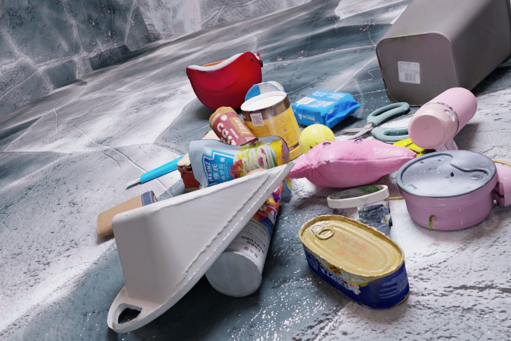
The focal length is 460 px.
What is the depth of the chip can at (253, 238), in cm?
64.5
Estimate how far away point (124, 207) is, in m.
0.831
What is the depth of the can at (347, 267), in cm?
53.4
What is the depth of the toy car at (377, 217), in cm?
59.5
